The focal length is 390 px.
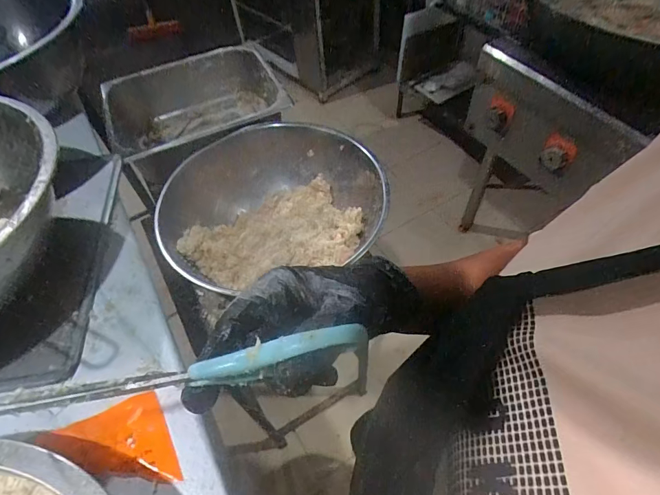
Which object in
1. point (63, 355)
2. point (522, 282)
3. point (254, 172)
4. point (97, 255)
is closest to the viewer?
point (522, 282)

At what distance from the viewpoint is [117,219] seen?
0.49m

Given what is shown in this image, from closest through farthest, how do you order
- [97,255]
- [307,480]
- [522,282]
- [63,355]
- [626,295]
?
[626,295]
[522,282]
[63,355]
[97,255]
[307,480]

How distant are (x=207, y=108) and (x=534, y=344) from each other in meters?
0.81

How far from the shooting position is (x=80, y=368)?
0.38 meters

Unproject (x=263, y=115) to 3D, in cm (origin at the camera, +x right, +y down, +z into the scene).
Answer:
(-11.3, -22.5, 66.8)

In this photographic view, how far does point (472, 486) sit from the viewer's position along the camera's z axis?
19.0 cm

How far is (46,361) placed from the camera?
37.8 cm

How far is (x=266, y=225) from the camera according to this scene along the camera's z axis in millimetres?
573

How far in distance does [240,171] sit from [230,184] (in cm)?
2.7

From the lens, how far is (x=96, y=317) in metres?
0.41

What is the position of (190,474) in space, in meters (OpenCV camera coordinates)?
(-0.116, 0.190, 0.327)

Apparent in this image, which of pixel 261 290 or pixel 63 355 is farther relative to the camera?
pixel 63 355

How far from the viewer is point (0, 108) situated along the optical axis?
440 millimetres

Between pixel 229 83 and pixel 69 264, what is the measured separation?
0.54 metres

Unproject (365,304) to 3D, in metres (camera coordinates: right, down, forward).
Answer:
(0.022, 0.035, 0.240)

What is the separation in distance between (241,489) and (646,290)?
113.1cm

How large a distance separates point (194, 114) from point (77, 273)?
1.662ft

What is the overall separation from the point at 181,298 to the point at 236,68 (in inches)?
19.42

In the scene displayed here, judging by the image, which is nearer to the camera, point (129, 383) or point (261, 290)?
point (129, 383)

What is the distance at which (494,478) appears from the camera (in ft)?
0.60

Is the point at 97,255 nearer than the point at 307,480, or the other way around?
the point at 97,255

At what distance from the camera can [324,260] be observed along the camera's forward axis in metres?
0.54
